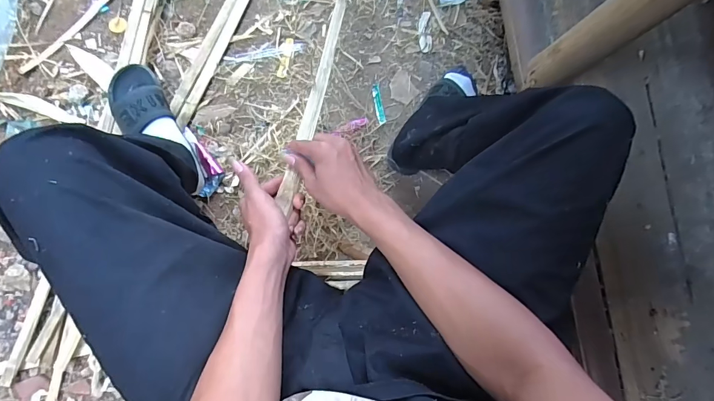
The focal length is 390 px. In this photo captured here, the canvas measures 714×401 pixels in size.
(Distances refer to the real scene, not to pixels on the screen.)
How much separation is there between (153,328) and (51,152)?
18.1 cm

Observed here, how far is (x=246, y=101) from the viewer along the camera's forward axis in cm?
85.5

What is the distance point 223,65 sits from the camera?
846 millimetres

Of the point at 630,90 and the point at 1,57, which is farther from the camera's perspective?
the point at 1,57

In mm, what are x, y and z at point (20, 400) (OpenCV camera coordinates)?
(-663, 393, 706)

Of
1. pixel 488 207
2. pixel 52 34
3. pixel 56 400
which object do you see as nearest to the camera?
pixel 488 207

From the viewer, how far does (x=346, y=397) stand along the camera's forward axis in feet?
1.07

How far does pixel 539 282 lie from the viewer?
0.39m

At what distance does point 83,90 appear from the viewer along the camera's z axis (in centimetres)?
79.6

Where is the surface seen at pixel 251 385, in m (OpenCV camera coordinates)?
(-0.094, 0.164, 0.333)

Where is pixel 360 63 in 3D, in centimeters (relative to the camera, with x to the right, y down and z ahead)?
(0.4, -30.7, 90.2)

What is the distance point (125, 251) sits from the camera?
34.4 cm

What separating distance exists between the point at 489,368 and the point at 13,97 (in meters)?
1.00

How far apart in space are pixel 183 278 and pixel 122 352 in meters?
0.08

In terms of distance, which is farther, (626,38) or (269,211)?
(626,38)

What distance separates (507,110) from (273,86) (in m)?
0.53

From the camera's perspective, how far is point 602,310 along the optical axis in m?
0.61

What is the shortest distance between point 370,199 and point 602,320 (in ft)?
1.41

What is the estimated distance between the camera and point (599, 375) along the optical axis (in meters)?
0.60

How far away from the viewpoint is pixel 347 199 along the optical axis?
1.424ft

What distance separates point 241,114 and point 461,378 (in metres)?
0.69

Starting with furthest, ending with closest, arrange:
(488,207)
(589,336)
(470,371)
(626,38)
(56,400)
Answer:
(56,400)
(589,336)
(626,38)
(488,207)
(470,371)

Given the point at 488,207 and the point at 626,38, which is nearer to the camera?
the point at 488,207
